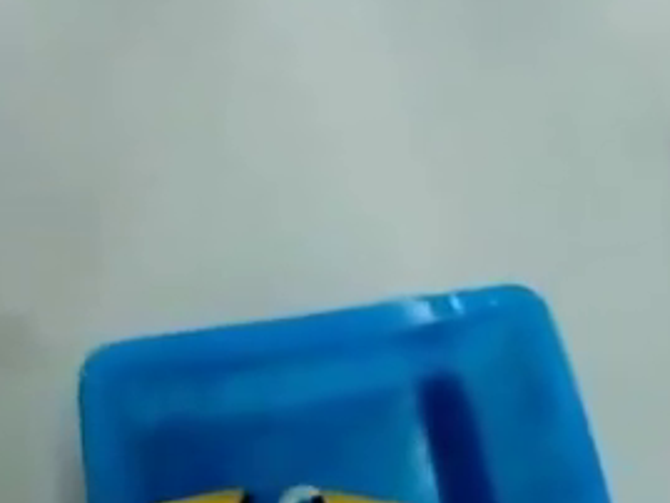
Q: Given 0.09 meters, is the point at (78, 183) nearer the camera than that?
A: No.
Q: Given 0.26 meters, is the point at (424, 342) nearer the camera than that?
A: Yes.
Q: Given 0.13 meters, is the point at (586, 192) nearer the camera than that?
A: No.
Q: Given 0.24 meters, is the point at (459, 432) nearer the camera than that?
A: Yes.
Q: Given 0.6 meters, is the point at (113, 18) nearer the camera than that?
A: Yes.
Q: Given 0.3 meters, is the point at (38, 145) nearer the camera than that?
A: Yes.
